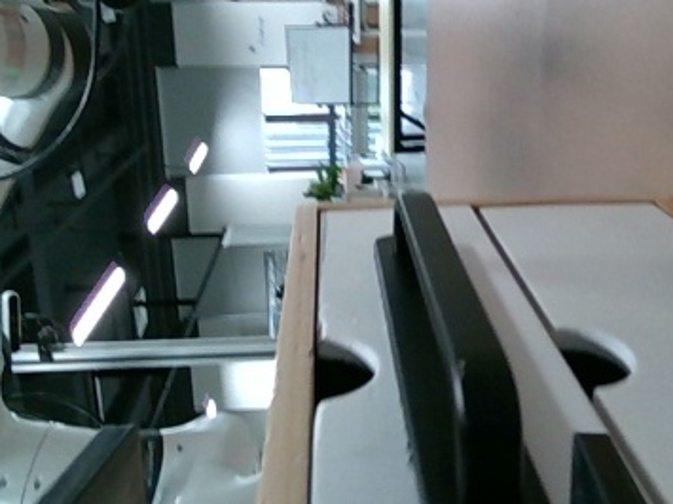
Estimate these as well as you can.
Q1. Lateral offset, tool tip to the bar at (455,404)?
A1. Best guess: 2.0 cm right.

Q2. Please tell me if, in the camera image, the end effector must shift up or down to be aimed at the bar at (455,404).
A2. I'd say up.

